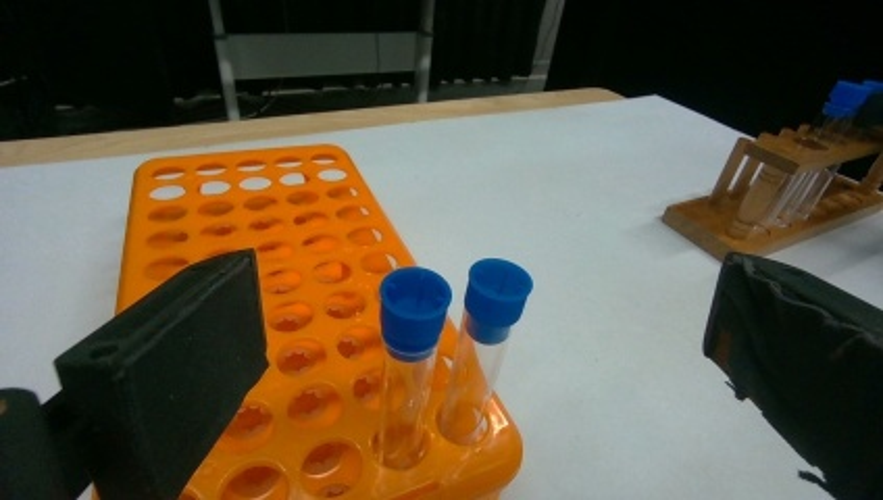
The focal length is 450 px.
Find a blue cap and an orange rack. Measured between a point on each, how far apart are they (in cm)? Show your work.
Blue cap: at (415, 290), depth ≈ 10.6 cm
Orange rack: at (280, 203), depth ≈ 25.0 cm
Offset in the image plane ≈ 9.1 cm
Depth offset = 25.0 - 10.6 = 14.4 cm
Straight-line distance = sqrt(offset in the image plane^2 + depth offset^2) = sqrt(9.1^2 + 14.4^2) = 17.0 cm
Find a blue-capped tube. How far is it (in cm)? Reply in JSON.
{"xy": [500, 284], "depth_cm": 11.8}
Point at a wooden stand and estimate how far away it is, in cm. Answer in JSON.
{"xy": [721, 219], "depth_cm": 35.6}
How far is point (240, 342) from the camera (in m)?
0.079
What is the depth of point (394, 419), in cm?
12.9
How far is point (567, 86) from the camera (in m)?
1.540
